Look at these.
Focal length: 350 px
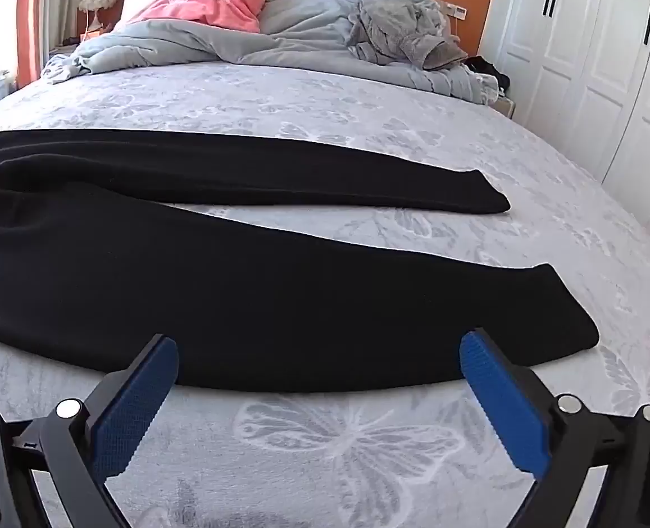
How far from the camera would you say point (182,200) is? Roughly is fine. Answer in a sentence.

I'd say 33 centimeters.

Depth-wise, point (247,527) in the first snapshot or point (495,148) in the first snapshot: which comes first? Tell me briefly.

Going with point (247,527) in the first snapshot.

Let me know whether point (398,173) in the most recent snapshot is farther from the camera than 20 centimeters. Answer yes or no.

yes

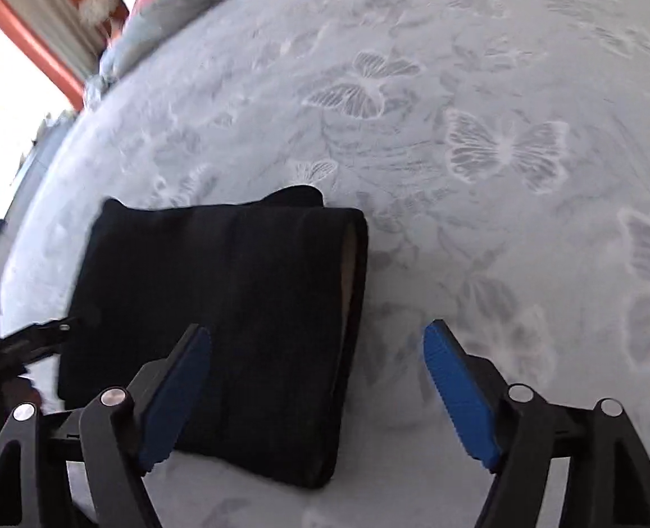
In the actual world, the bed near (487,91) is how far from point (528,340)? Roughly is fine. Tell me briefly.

Somewhere around 23 centimeters.

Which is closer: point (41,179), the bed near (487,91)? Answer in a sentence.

It looks like the bed near (487,91) is nearer.

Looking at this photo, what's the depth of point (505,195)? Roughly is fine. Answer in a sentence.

It's 22 centimeters away.

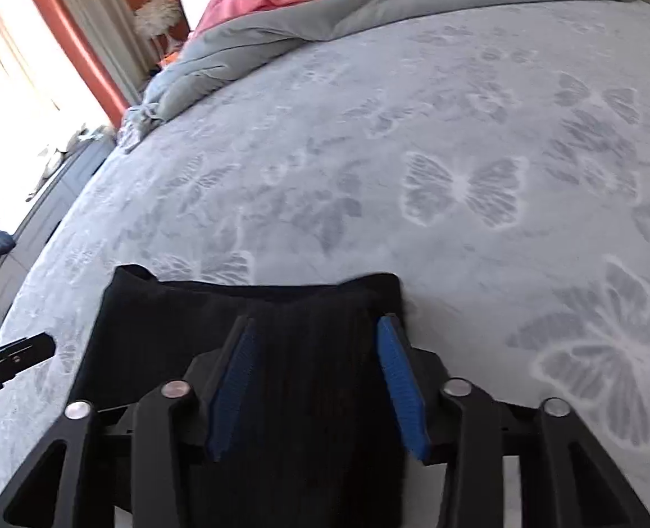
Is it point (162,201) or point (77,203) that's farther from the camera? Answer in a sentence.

Point (77,203) lies farther out.

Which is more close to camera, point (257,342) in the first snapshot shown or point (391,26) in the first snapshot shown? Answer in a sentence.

The closer one is point (257,342) in the first snapshot shown.

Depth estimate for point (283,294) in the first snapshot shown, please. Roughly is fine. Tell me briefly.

26 centimeters from the camera.

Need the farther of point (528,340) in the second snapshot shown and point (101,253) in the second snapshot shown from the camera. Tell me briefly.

Looks like point (101,253) in the second snapshot shown.

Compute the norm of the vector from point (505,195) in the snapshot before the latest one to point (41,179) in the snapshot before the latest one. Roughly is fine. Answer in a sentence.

That's roughly 202 centimeters.

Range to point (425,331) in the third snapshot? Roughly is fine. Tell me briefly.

Approximately 23 centimeters.

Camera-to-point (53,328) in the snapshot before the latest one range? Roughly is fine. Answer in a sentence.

That's 21 centimeters.

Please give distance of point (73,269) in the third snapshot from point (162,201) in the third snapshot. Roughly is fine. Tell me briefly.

21 centimeters

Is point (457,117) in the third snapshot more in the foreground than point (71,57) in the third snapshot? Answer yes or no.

yes

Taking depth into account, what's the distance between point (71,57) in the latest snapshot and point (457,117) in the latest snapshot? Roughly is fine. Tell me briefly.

~181 centimeters

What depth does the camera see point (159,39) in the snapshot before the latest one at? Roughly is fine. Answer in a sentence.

Point (159,39) in the snapshot before the latest one sits about 84 centimeters away.

